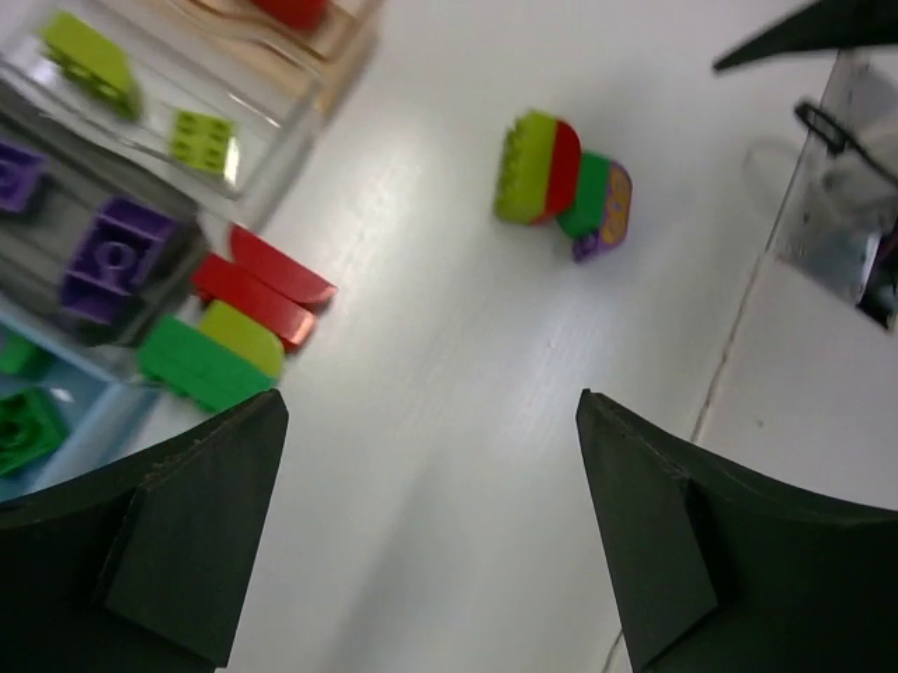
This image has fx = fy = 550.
| width across the small green brick at (201, 136) (m) | 0.030 |
| the purple lego at (23, 167) ↔ the small green brick at (201, 136) distance (m) | 0.086 |
